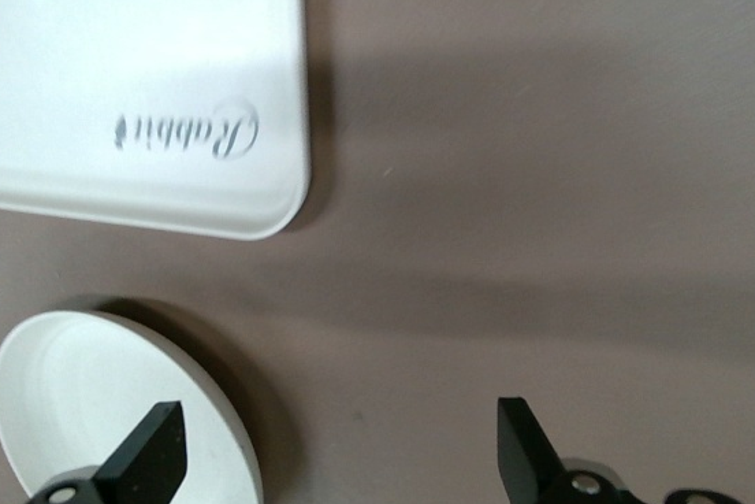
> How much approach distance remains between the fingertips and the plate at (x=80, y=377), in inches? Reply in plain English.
Ignoring sideways offset, the plate at (x=80, y=377) is ahead of the fingertips along the gripper's axis by 6.8 inches.
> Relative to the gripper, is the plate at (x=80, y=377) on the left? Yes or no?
Yes.
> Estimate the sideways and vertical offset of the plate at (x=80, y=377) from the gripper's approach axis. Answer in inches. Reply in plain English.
In the gripper's frame, pointing the fingers straight at the plate at (x=80, y=377) calls for a shift of 7.1 inches left and 2.6 inches down.
